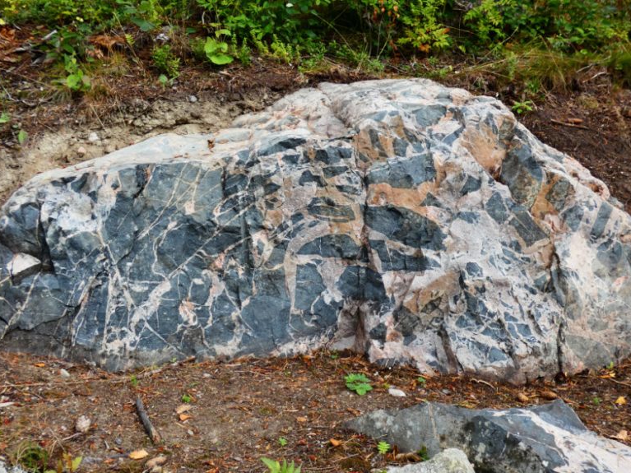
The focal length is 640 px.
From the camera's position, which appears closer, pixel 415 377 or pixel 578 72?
pixel 415 377

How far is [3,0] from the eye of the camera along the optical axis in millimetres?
6369

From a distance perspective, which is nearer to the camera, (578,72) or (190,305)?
(190,305)

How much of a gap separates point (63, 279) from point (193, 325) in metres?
0.90

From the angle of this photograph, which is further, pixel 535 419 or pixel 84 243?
pixel 84 243

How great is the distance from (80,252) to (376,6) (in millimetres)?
3441

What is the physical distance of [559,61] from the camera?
6028 millimetres

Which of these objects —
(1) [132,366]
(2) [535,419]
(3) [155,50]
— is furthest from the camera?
(3) [155,50]

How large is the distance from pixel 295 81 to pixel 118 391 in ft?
9.89

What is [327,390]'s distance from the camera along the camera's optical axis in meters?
4.05

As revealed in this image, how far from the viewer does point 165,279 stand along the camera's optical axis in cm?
436

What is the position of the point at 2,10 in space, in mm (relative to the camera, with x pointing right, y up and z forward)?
(-2950, 2135, 6107)

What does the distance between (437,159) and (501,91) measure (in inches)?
65.7

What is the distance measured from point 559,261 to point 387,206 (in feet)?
4.21

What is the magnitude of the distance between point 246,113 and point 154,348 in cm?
218

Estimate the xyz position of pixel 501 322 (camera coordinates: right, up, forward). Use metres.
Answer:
(1.26, -0.58, 4.37)

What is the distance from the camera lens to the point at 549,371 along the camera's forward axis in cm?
437

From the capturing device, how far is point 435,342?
4.38 metres

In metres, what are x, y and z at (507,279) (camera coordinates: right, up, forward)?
(1.33, -0.30, 4.45)

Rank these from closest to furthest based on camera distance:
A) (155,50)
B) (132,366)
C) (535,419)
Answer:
(535,419), (132,366), (155,50)

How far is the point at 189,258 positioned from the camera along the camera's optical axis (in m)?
4.42

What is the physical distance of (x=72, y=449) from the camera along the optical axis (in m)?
3.32

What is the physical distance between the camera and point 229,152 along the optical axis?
15.4ft
